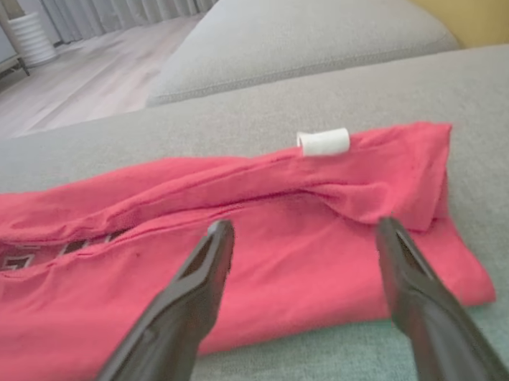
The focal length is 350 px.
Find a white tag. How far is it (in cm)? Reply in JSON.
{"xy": [324, 142], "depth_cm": 18.2}
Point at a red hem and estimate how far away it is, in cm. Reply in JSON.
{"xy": [342, 273], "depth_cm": 16.3}
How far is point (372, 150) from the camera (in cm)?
18.1
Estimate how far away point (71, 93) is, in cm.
194.0
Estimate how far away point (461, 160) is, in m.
0.219
